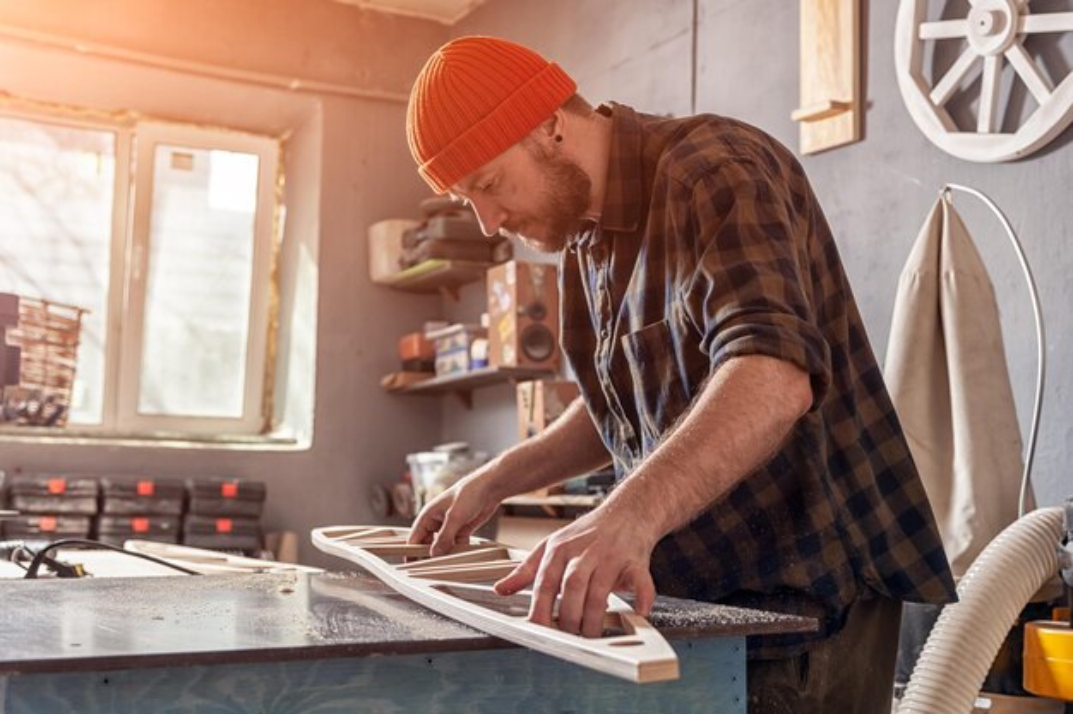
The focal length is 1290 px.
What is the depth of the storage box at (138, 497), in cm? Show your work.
Endpoints: (101, 495), (186, 495)
Actual span ≈ 32.5 cm
Apparent span = 186 - 101 = 85 px
Distance = focal length × actual span / apparent span = 1290 × 32.5 / 85 = 493.2 cm
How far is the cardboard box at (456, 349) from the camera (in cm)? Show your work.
Endpoints: (426, 335), (486, 335)
Actual span ≈ 23.8 cm
Apparent span = 486 - 426 = 60 px
Distance = focal length × actual span / apparent span = 1290 × 23.8 / 60 = 511.7 cm
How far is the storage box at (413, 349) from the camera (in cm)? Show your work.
Endpoints: (416, 331), (416, 371)
Actual span ≈ 16.8 cm
Apparent span = 371 - 331 = 40 px
Distance = focal length × actual span / apparent span = 1290 × 16.8 / 40 = 541.8 cm
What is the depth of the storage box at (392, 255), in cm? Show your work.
Endpoints: (389, 218), (389, 282)
Actual span ≈ 26.9 cm
Apparent span = 282 - 218 = 64 px
Distance = focal length × actual span / apparent span = 1290 × 26.9 / 64 = 542.2 cm
